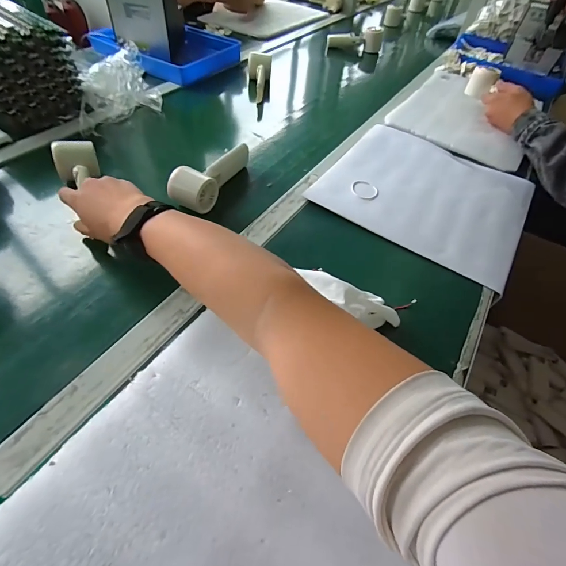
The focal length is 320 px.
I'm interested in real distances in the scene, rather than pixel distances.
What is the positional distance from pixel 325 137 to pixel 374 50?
30.1cm

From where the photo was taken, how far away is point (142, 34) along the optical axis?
74.7 cm

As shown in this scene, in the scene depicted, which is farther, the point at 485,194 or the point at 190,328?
the point at 485,194

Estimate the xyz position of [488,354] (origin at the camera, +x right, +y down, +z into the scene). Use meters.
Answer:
(0.511, 0.176, 0.807)

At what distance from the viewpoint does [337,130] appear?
1.218 metres

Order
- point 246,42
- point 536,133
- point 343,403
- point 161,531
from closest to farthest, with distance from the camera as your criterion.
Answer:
1. point 343,403
2. point 161,531
3. point 536,133
4. point 246,42

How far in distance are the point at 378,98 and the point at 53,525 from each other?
4.440ft

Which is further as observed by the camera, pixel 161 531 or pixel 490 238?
pixel 490 238

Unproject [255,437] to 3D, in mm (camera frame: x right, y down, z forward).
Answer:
(-24, 133, 279)

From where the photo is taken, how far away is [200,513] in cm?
24.2

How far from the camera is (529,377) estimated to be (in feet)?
2.513

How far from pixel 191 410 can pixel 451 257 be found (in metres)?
0.402

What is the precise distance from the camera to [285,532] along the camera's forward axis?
0.241 meters

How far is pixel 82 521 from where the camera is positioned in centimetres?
23.3

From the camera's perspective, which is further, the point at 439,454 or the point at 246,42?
the point at 246,42

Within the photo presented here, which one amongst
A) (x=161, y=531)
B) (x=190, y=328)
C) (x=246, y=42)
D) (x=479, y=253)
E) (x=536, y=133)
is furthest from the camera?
(x=246, y=42)

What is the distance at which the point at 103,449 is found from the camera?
262mm

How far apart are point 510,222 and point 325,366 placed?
501 millimetres

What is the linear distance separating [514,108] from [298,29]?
79.1 cm

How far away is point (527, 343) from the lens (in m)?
0.799

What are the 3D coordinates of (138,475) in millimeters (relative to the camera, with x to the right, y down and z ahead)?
(-113, 151, 255)

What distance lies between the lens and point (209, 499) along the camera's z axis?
0.247 meters

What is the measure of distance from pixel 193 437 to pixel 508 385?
31.23 inches
